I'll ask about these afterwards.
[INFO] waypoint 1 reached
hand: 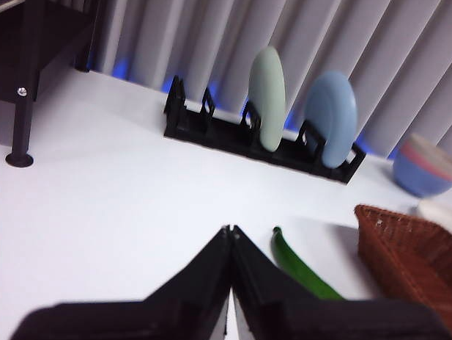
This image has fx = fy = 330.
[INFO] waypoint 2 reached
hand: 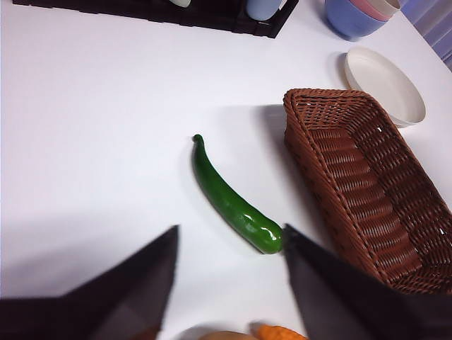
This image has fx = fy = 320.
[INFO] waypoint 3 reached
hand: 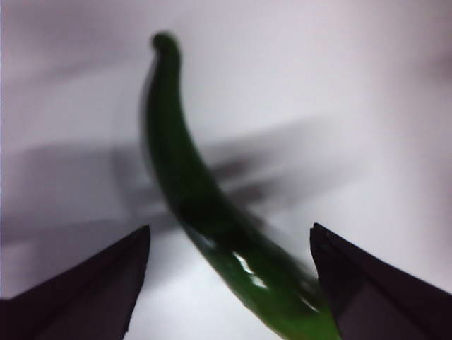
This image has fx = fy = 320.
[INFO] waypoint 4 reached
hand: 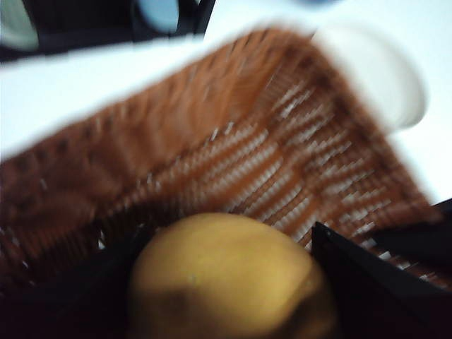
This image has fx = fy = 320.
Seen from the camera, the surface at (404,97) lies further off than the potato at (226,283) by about 397 millimeters.
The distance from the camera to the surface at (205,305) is 102 millimeters.
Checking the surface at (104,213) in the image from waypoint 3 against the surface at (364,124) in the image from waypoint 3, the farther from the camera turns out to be the surface at (364,124) in the image from waypoint 3.
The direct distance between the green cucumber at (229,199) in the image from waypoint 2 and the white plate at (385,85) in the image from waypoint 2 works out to 531 millimeters.
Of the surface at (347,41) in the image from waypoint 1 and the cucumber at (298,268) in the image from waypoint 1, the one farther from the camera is the surface at (347,41) in the image from waypoint 1.
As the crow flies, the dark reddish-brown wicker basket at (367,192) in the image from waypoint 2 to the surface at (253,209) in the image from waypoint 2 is 203 millimeters.
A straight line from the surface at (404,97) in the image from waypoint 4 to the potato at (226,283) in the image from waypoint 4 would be 504 millimeters long.
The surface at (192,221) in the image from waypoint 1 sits 428 millimeters from the camera.
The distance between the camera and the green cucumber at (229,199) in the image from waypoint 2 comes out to 328 millimeters.
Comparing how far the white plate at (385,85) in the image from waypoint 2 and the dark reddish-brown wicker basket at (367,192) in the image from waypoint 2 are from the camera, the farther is the white plate.
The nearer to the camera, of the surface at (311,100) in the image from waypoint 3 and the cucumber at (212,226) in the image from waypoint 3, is the cucumber at (212,226) in the image from waypoint 3.
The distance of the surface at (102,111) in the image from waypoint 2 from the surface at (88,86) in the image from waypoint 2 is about 37 millimeters.
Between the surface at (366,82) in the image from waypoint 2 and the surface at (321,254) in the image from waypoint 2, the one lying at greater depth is the surface at (366,82) in the image from waypoint 2.
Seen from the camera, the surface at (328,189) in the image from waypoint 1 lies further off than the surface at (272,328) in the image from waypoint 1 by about 605 millimeters.
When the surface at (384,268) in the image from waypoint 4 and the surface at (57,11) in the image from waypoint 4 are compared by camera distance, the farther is the surface at (57,11) in the image from waypoint 4.
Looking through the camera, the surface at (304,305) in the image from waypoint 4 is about 110 millimeters away.
